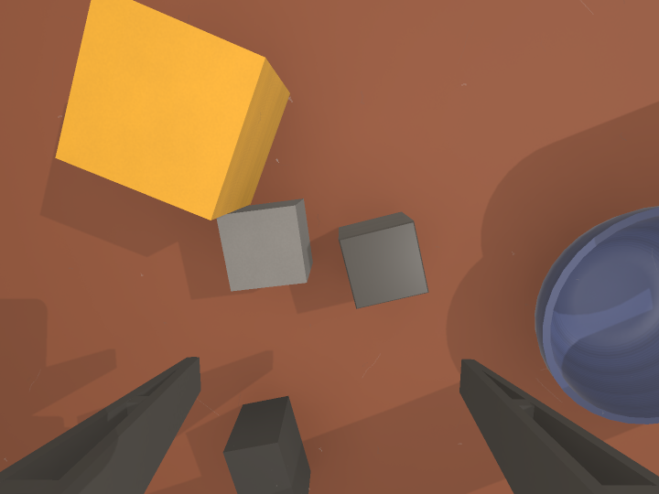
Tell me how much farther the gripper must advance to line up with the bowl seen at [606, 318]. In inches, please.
About 2.7 in.
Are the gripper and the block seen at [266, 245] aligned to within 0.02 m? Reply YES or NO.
NO
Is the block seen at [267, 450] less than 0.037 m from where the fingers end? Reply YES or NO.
NO
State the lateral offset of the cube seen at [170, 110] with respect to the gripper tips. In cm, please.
That's 4.8 cm to the left.
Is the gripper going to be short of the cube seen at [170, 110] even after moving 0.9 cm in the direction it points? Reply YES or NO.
YES
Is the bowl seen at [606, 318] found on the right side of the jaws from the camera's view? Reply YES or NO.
YES
